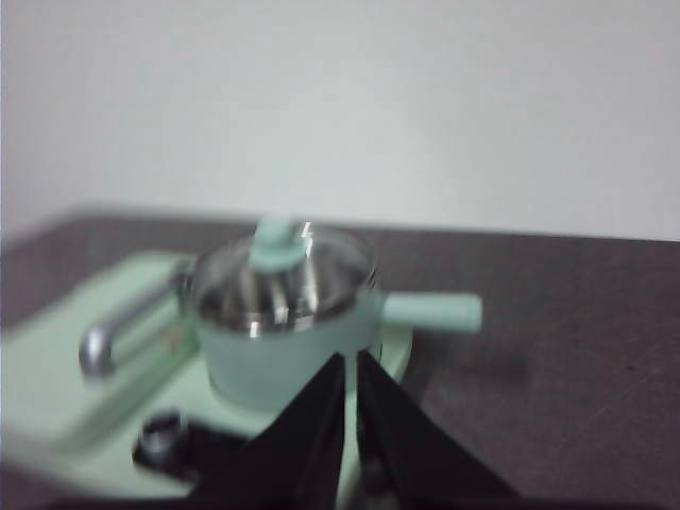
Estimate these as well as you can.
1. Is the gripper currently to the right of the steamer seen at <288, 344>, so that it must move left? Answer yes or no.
Yes.
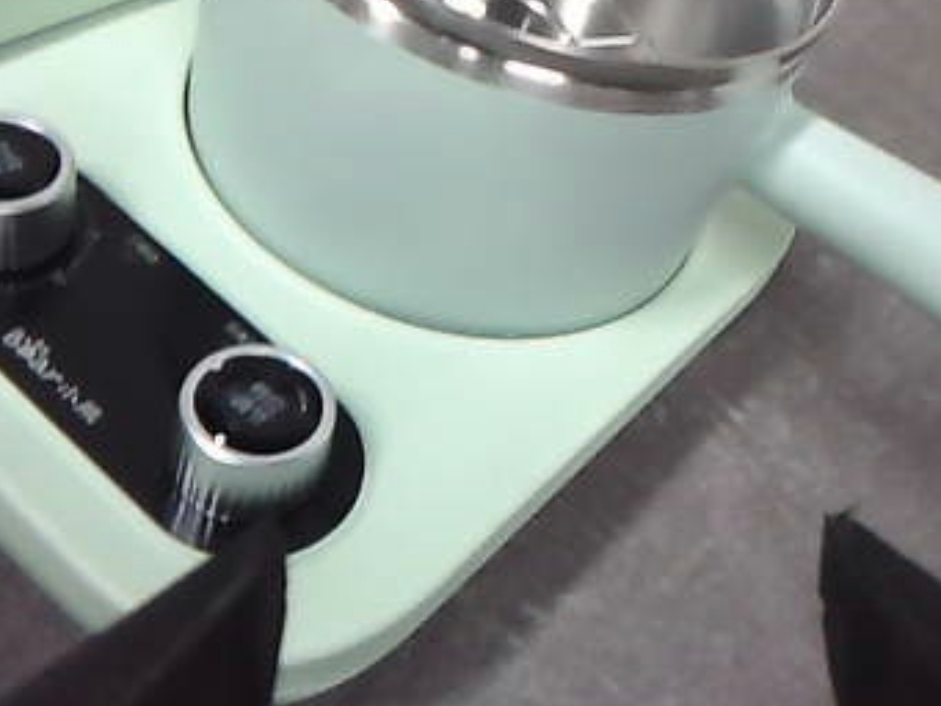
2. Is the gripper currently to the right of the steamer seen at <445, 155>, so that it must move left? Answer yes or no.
Yes.
